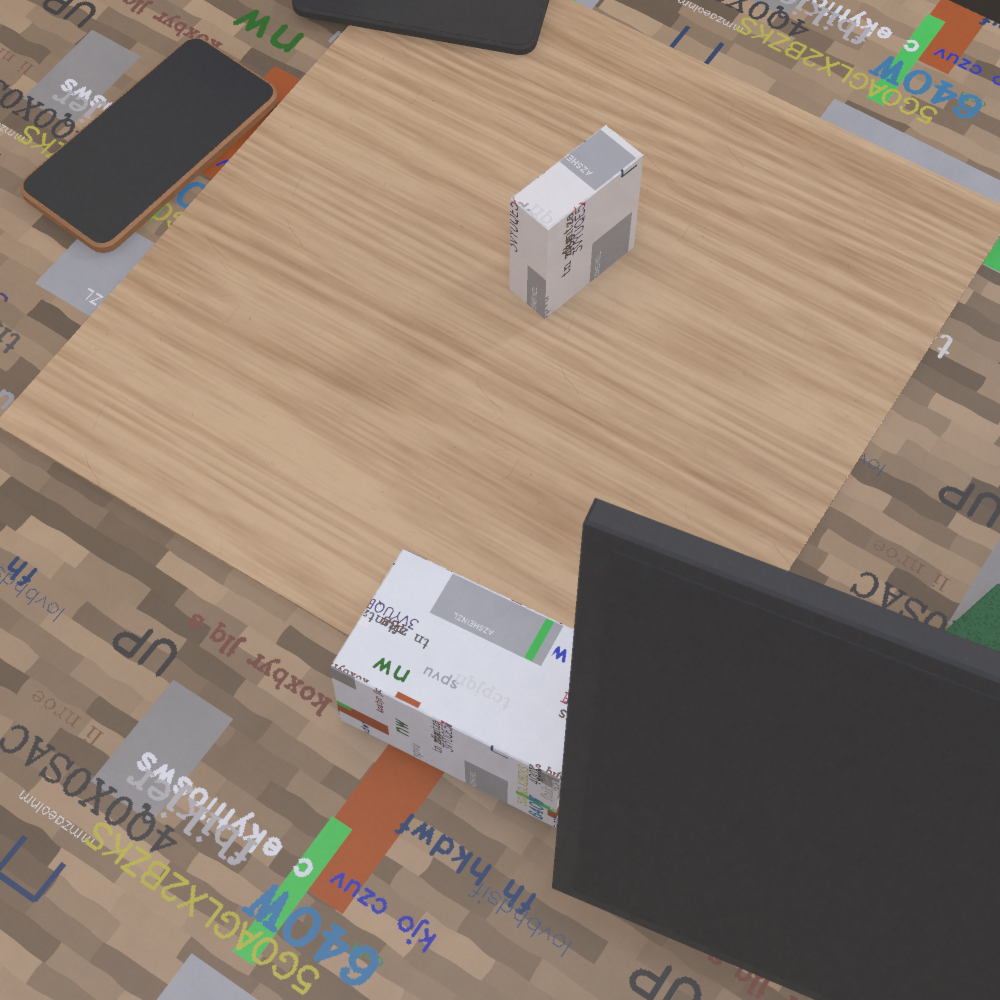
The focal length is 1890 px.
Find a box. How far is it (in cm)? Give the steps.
Pixel: (574, 221)
Edge pixels: (510, 273), (642, 165)
Apparent size = √((642 - 510)² + (273 - 165)²) = 171 px
Real size ≈ 9.2 cm
Depth = focal length · real size / apparent size = 1890 · 9.2 / 171 = 101.7 cm
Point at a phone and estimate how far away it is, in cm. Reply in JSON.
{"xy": [148, 144], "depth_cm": 108.2}
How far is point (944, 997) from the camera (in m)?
0.658
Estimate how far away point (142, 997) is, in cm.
86.0
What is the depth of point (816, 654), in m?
0.479
